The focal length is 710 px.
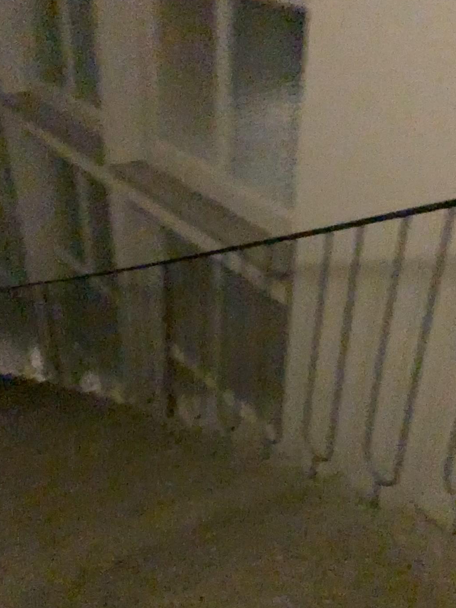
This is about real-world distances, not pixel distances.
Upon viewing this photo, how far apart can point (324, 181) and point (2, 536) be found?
1610 mm

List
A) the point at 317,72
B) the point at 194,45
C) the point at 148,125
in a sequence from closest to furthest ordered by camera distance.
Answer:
the point at 317,72 < the point at 194,45 < the point at 148,125

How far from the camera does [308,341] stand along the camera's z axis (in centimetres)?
265

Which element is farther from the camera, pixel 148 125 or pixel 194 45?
pixel 148 125

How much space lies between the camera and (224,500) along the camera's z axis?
87.3 inches

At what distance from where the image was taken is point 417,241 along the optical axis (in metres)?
2.18

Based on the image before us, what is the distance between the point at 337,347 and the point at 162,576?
1036 millimetres

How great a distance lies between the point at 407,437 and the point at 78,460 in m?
1.44

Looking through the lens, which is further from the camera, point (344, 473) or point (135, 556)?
point (344, 473)

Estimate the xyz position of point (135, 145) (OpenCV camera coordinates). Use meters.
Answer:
(-0.50, -0.86, 3.87)

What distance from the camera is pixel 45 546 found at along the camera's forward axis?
211cm

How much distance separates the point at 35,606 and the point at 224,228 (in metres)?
2.00

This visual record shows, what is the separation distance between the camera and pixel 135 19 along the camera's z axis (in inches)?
143

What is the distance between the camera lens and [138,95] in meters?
3.81

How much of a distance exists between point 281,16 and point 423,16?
909 millimetres

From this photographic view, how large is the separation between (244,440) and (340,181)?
3.45ft

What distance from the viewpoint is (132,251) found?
13.7ft

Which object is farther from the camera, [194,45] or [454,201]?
[194,45]

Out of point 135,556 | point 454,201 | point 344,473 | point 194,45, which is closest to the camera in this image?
point 454,201

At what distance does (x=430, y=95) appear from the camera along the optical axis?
197 centimetres

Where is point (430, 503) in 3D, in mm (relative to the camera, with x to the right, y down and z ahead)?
(706, 695, 2429)

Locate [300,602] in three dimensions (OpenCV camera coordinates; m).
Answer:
(0.16, 0.67, 1.56)

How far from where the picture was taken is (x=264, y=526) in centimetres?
196
